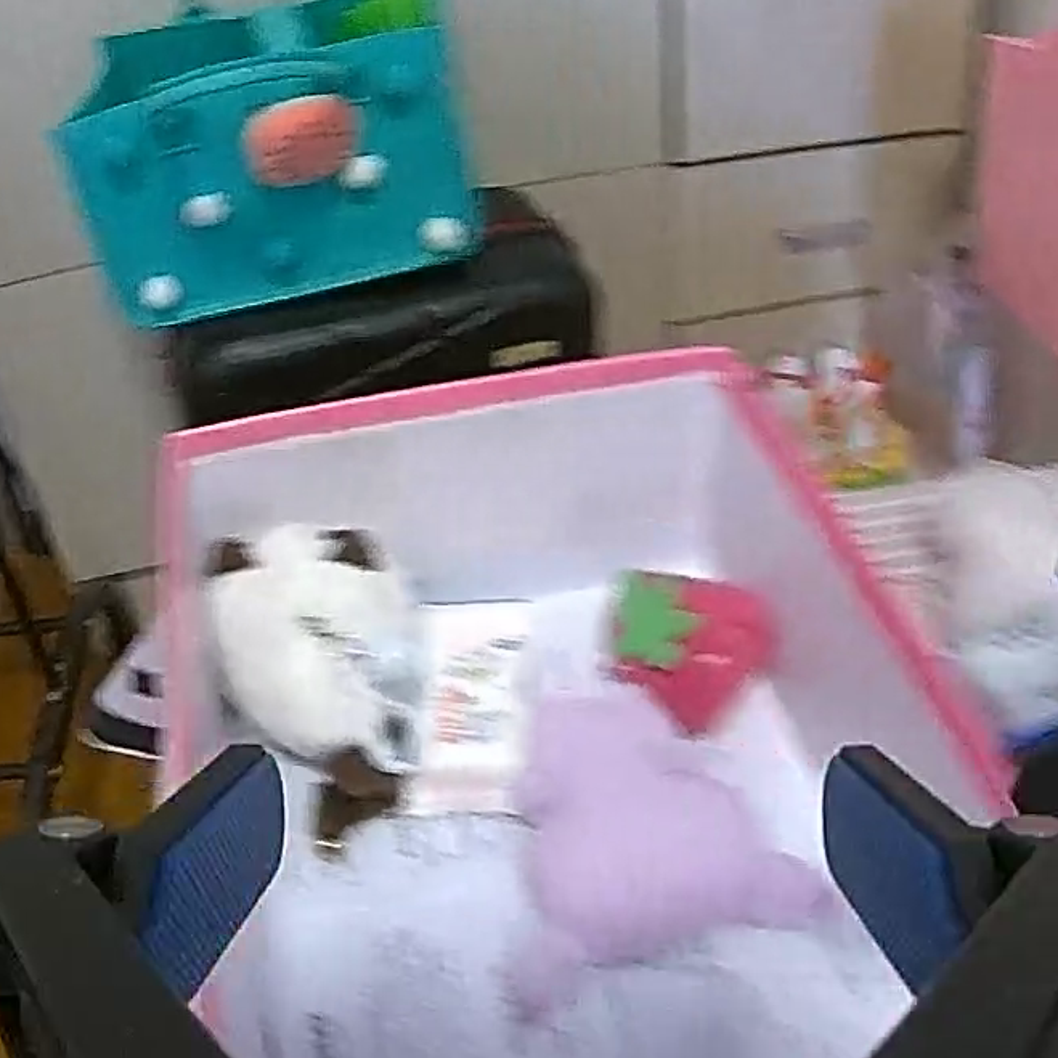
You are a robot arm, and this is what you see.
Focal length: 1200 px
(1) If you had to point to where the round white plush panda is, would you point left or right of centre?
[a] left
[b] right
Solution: a
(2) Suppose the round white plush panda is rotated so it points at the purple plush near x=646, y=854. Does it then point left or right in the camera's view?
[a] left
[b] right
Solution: b
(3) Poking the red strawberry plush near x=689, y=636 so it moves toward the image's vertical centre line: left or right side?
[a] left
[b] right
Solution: b
